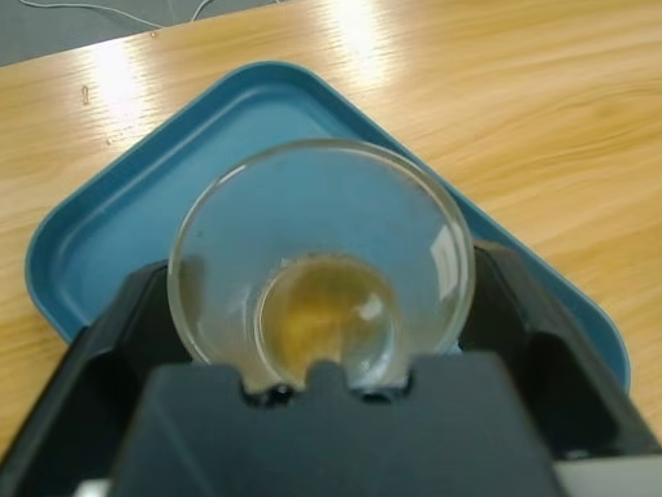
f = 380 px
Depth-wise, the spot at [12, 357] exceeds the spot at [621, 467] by 11.3 centimetres.
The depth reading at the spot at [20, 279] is 17.4 centimetres.
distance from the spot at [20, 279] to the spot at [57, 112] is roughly 9.2 centimetres
